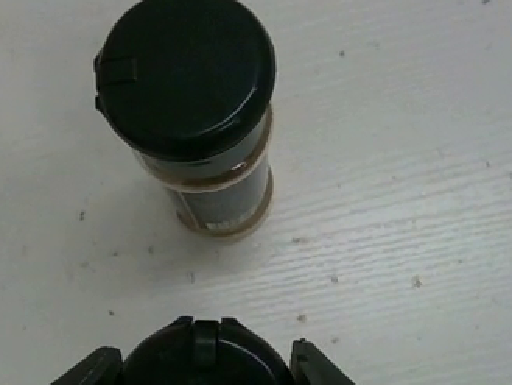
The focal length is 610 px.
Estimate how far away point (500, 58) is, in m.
0.240
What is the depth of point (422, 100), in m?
0.240
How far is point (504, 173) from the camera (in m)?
0.234
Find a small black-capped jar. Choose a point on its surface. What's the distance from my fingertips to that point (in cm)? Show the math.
Where the fingertips would meet: at (206, 359), depth ~ 14.9 cm
Small black-capped jar: at (187, 63), depth ~ 13.6 cm
Ahead = object depth - fingertip depth = 13.6 - 14.9 = -1.3 cm
Right of the fingertips ~ -0.4 cm
Down from the fingertips ~ -6.8 cm
Total distance = sqrt(ahead**2 + right**2 + down**2) = sqrt((-1.3)**2 + (-0.4)**2 + (-6.8)**2) = 6.9 cm
